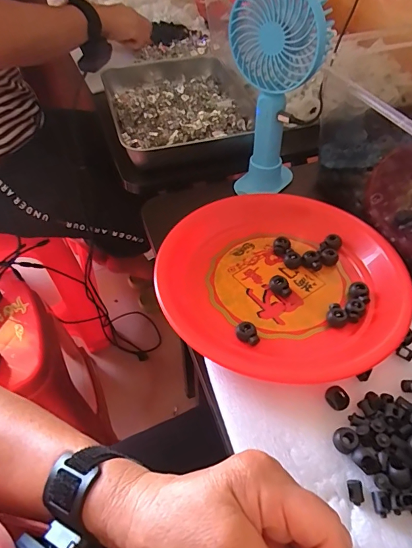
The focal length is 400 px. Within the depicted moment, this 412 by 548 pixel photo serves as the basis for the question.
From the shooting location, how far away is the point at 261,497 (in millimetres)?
214

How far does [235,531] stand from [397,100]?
61.4 cm

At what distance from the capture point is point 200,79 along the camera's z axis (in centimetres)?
65.6

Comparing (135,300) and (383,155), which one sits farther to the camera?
(135,300)

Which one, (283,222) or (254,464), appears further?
(283,222)

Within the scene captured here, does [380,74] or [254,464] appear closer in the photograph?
[254,464]

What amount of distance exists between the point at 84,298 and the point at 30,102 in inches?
18.56

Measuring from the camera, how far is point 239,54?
1.320ft

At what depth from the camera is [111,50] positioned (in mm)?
671

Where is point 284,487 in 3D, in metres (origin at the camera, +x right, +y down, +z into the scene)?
(0.042, 0.116, 0.221)

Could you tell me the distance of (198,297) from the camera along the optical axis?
37.7 centimetres

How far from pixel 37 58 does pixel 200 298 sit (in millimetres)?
464

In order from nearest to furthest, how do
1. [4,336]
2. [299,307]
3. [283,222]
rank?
[299,307], [283,222], [4,336]

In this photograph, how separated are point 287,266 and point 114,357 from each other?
86.1 cm

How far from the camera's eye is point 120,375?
3.730 feet

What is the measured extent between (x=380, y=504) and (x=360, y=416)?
2.24 inches

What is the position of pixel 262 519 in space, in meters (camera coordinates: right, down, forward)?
(0.030, 0.128, 0.214)

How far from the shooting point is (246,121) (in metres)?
0.584

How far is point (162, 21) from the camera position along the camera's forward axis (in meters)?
0.818

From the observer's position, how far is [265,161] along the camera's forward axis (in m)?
0.475

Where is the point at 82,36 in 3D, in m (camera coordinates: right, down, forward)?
(-0.191, -0.369, 0.598)

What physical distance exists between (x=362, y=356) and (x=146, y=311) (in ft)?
3.186

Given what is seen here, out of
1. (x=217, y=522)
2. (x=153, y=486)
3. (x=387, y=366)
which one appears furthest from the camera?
(x=387, y=366)
